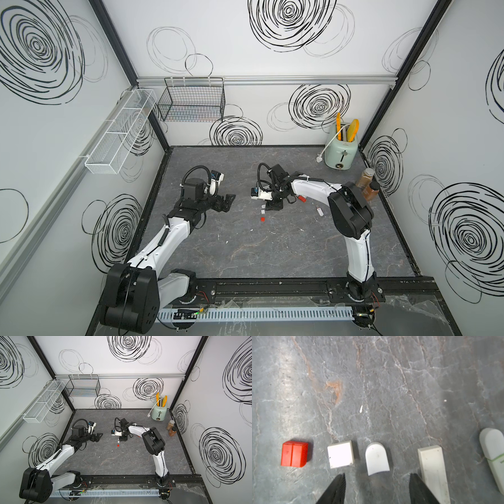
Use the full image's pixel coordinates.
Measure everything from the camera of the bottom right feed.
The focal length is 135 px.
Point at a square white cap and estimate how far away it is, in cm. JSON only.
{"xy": [341, 454], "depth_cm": 10.4}
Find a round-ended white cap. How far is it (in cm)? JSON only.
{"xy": [377, 458], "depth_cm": 10.5}
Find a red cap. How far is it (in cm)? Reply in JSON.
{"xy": [294, 454], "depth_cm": 10.2}
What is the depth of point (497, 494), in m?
0.12
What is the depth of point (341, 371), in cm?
11.0
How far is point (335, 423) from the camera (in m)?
0.11
